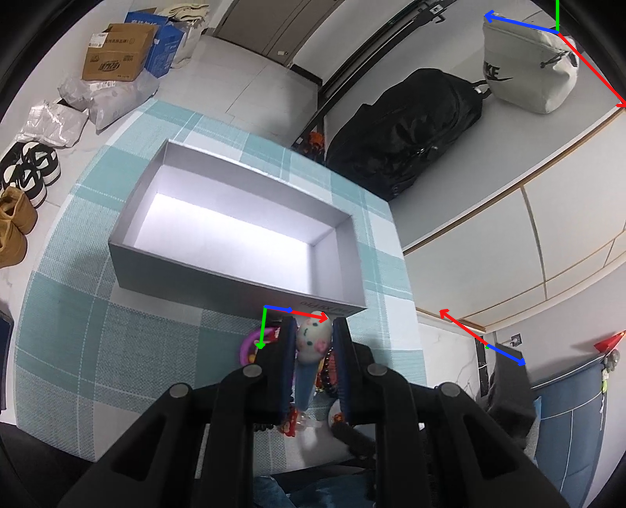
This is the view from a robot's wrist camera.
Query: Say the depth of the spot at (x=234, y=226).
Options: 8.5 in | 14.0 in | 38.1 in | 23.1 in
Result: 8.5 in
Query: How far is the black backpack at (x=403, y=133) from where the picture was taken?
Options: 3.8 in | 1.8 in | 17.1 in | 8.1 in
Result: 17.1 in
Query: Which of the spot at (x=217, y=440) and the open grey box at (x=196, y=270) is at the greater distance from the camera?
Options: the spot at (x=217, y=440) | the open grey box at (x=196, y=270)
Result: the open grey box at (x=196, y=270)
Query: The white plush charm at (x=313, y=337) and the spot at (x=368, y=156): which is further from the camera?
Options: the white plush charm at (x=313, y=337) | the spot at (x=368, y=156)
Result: the spot at (x=368, y=156)
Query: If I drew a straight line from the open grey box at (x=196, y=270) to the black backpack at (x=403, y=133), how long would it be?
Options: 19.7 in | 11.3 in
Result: 19.7 in
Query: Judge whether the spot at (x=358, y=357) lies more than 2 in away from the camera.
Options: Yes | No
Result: Yes
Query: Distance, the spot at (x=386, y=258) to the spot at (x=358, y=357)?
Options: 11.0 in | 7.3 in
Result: 11.0 in
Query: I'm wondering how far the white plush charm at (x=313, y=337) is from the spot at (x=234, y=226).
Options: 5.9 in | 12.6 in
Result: 5.9 in
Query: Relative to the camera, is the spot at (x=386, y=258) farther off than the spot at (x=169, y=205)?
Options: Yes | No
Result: Yes
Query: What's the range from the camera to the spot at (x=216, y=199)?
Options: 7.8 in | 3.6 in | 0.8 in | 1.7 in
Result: 7.8 in
